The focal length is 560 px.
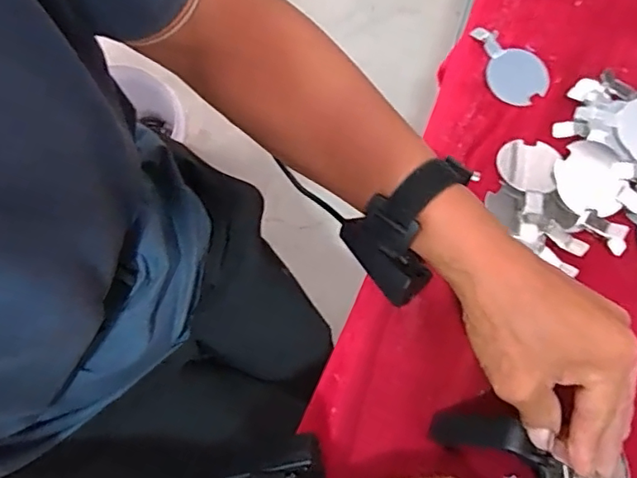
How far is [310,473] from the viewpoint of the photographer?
0.368 metres

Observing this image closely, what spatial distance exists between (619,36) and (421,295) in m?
0.299

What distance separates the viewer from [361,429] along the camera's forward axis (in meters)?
0.394

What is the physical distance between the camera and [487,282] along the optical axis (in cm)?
30.5

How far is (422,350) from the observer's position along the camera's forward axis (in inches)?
16.10

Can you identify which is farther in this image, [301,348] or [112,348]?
[301,348]

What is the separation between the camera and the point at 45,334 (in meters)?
0.344

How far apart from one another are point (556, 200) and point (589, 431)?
187 millimetres

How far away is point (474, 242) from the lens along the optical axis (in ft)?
1.024

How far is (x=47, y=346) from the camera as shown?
1.157 feet

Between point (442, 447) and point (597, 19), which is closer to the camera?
point (442, 447)

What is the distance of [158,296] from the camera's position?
471 millimetres

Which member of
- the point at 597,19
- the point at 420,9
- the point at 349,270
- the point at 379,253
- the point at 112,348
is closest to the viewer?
the point at 379,253

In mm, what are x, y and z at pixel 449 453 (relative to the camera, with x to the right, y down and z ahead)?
(92, 150, 383)

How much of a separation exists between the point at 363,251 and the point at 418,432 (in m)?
0.134

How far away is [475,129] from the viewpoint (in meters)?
0.467

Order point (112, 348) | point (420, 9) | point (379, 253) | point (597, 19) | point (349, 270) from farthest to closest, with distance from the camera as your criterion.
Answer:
point (420, 9)
point (349, 270)
point (597, 19)
point (112, 348)
point (379, 253)

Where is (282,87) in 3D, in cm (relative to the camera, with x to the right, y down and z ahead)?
(-2.2, -9.3, 34.4)

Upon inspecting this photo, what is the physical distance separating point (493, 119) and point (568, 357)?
24.0 centimetres

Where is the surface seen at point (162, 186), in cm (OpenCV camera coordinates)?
(-14.0, -4.7, 50.5)

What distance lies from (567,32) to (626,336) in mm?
309

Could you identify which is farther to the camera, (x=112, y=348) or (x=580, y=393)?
(x=112, y=348)

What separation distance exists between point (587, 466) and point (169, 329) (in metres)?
0.332
